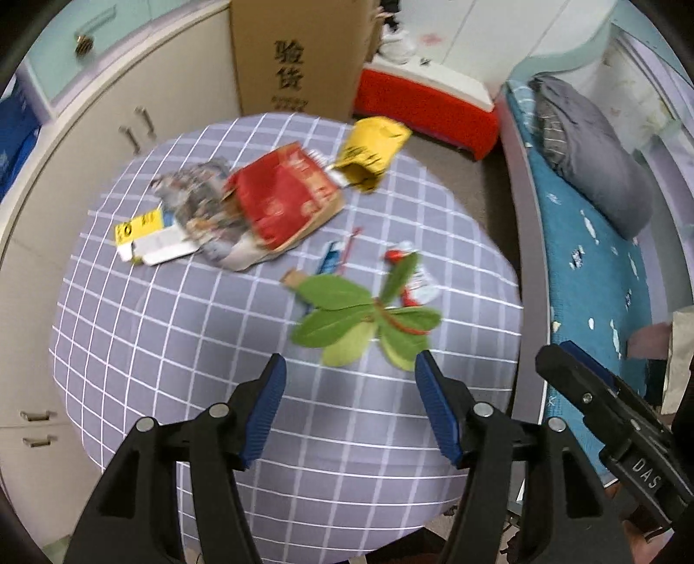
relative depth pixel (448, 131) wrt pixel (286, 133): 85.9 centimetres
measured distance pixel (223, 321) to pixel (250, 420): 17.9 centimetres
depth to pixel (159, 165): 26.3 centimetres
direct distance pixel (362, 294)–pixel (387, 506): 21.6 centimetres
